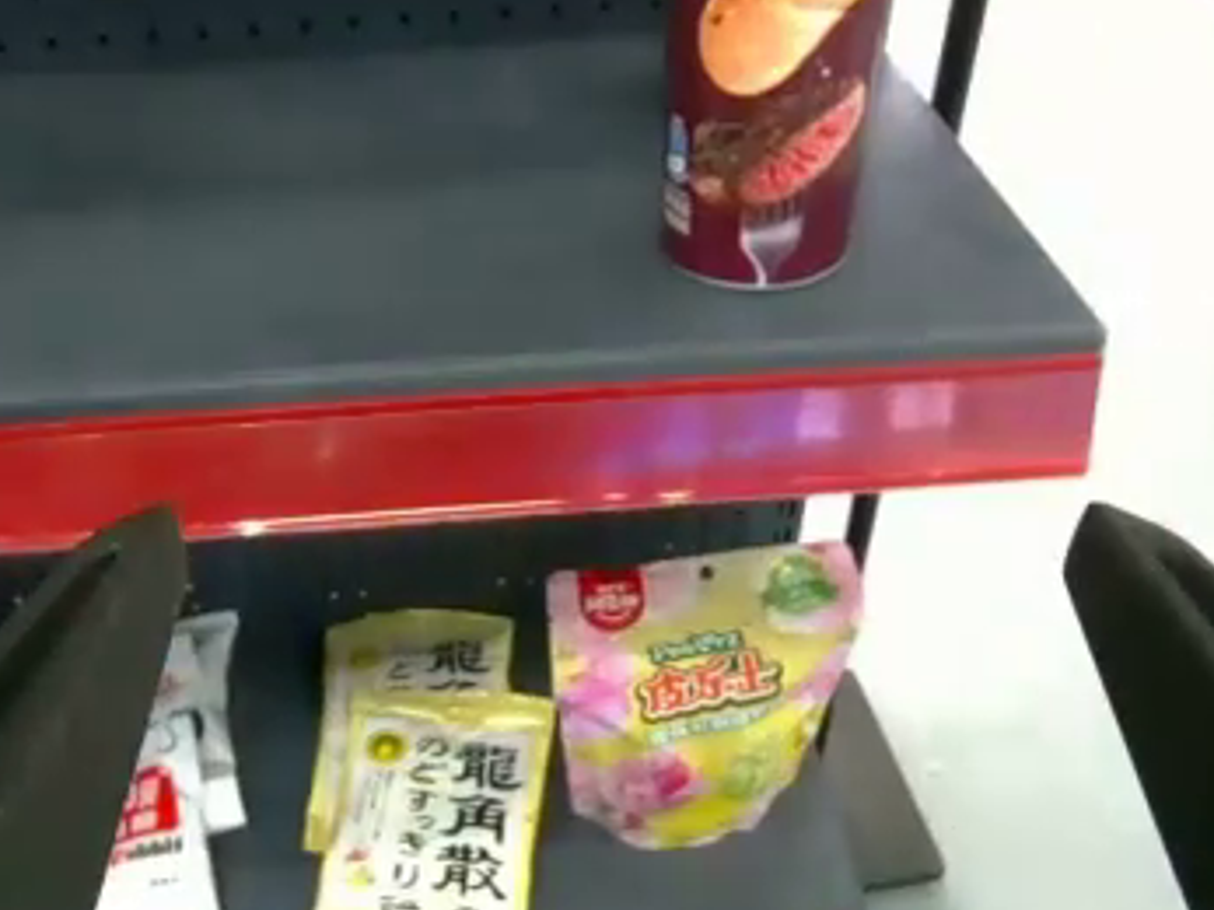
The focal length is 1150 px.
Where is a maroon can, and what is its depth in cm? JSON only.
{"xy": [774, 113], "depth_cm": 34.7}
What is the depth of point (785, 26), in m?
0.33
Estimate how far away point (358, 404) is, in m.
0.35
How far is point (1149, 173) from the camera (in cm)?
242.4
